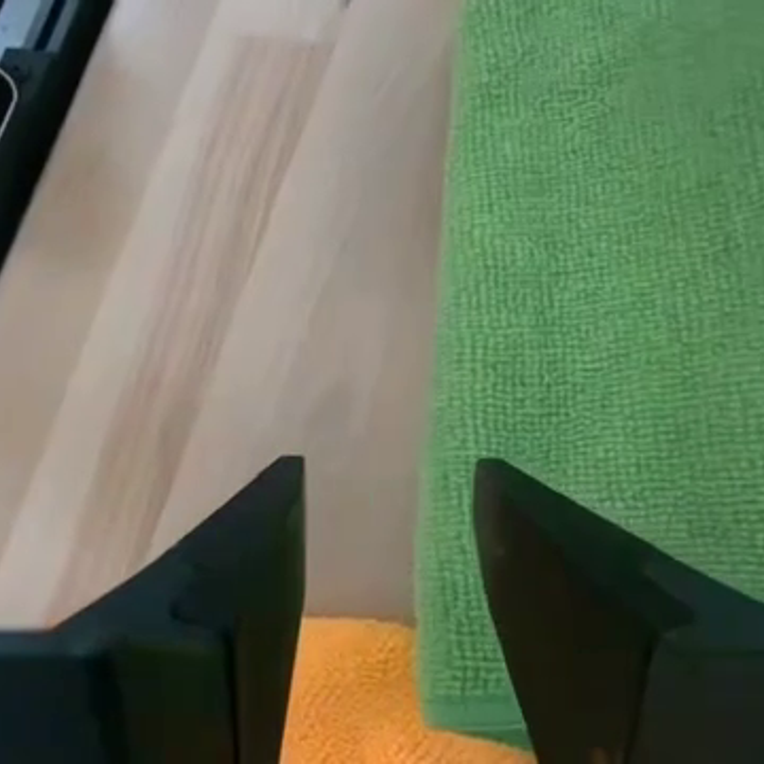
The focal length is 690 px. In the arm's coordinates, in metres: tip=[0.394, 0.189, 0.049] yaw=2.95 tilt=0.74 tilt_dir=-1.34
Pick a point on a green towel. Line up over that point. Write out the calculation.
Green towel: at (724, 359)
Spot straight below the gripper: (465, 533)
Error right in the picture ≈ 0.054 m
Error up in the picture ≈ 0.028 m
Picture right, in the arm's axes = (cos(yaw), sin(yaw)) = (cos(2.95), sin(2.95)) = (-0.982, 0.190)
Picture up, in the arm's axes = (-sin(yaw), cos(yaw)) = (-0.190, -0.982)
Move = error right × picture right + error up × picture up = 0.054 × (-0.982, 0.190) + 0.028 × (-0.190, -0.982) = (-0.058, -0.017) m
Target = tip + move = (0.394, 0.189) + (-0.058, -0.017) = (0.336, 0.172) m
Distance to move = √((-0.058)² + (-0.017)²) = 0.060 m
Lined up to begin with (within 0.02 m)? 0.060 ≥ 0.02, so no
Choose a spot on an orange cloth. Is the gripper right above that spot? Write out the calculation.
Orange cloth: at (357, 722)
Spot straight below the gripper: (465, 533)
Error right in the picture ≈ -0.022 m
Error up in the picture ≈ -0.039 m
Picture right, in the arm's axes = (cos(yaw), sin(yaw)) = (cos(2.95), sin(2.95)) = (-0.982, 0.190)
Picture up, in the arm's axes = (-sin(yaw), cos(yaw)) = (-0.190, -0.982)
Move = error right × picture right + error up × picture up = -0.022 × (-0.982, 0.190) + (-0.039) × (-0.190, -0.982) = (0.029, 0.034) m
Target = tip + move = (0.394, 0.189) + (0.029, 0.034) = (0.423, 0.223) m
Distance to move = √(0.029² + 0.034²) = 0.045 m
Lined up (within 0.02 m)? 0.045 ≥ 0.02, so no
